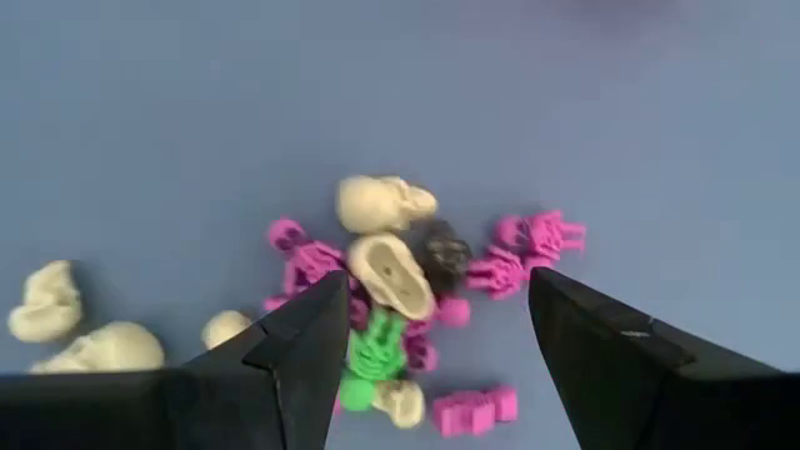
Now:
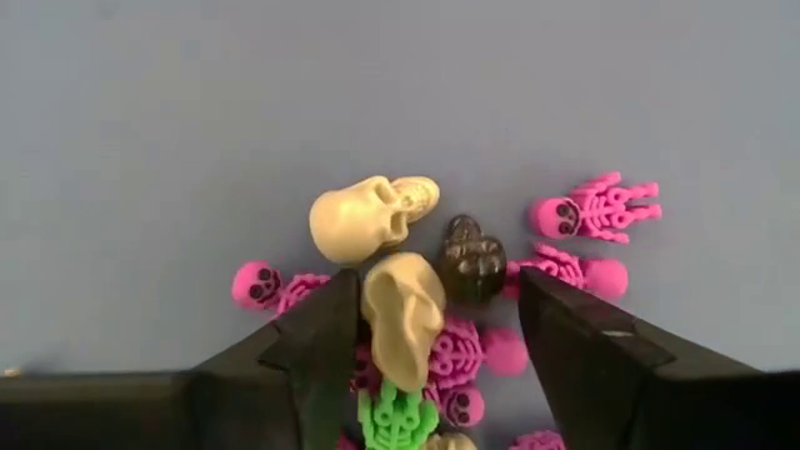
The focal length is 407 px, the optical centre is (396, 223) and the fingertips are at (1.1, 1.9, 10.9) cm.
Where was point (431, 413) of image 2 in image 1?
[400, 354]
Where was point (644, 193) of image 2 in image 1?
[575, 230]
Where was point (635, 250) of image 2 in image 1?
[562, 268]
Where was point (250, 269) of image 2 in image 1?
[282, 224]
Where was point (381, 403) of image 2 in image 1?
[367, 336]
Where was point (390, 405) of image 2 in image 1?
[373, 341]
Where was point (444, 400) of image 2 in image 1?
[409, 347]
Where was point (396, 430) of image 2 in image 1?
[374, 360]
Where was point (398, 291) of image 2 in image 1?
[392, 259]
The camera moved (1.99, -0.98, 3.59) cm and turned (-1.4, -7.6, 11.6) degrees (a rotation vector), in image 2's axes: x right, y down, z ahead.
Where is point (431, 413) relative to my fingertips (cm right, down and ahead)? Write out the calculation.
Same point in image 1: (400, 354)
Lens distortion: small
With the camera's turn undone = (400, 354) rotated by (1.4, 7.6, -11.6) degrees = (479, 336)
Disparity in y = 336 - 413 = -77 px
Pixels from centre = 336 - 223 = 113 px
Depth = (focal length * move down - pixels from centre * move ahead) / disparity = (407 * (-0.98) - 113 * 3.59) / (-77) = (-398.86 - 405.67) / (-77) = -804.53 / (-77) = 10.4 cm
Right of the camera = (x - centre x) * depth / focal length = (431 - 396) * 10.4 / 407 = 0.9 cm
Down from the camera = (y - centre y) * depth / focal length = (413 - 223) * 10.4 / 407 = 4.9 cm
Offset = (right, down, depth) - fingertips = (0.9, 4.9, 10.4) - (1.1, 1.9, 10.9) = (-0.2, 3.0, -0.5) cm
Between the fingers? no
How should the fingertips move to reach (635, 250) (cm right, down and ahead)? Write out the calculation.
Same point in image 1: (562, 268)
Lens distortion: small
With the camera's turn undone = (562, 268) rotated by (1.4, 7.6, -11.6) degrees = (634, 218)
Disparity in y = 218 - 250 = -32 px
Pixels from centre = 218 - 223 = -5 px
Depth = (focal length * move down - pixels from centre * move ahead) / disparity = (407 * (-0.98) - (-5) * 3.59) / (-32) = (-398.86 - (-17.95)) / (-32) = -380.91 / (-32) = 11.9 cm
Right of the camera = (x - centre x) * depth / focal length = (635 - 396) * 11.9 / 407 = 7.0 cm
Down from the camera = (y - centre y) * depth / focal length = (250 - 223) * 11.9 / 407 = 0.8 cm
Offset = (right, down, depth) - fingertips = (7.0, 0.8, 11.9) - (1.1, 1.9, 10.9) = (5.9, -1.1, 1.0) cm
Between the fingers? no
